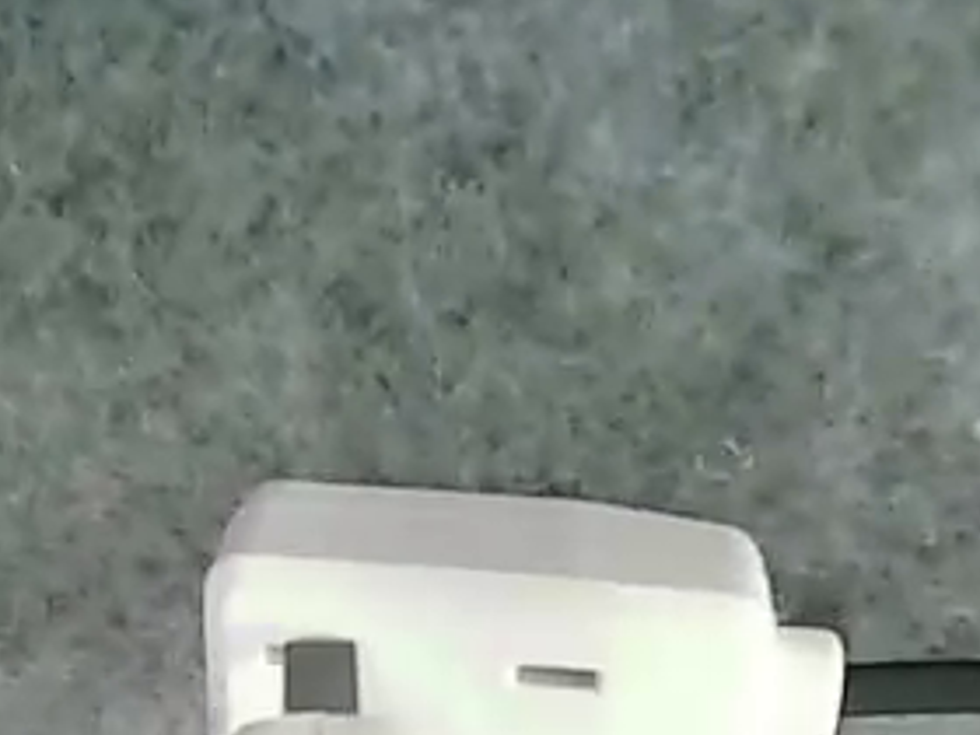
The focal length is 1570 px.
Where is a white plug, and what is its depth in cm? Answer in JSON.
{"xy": [586, 670], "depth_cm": 13.9}
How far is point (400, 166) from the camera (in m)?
0.13
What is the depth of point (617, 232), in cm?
13.6
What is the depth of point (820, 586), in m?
0.15
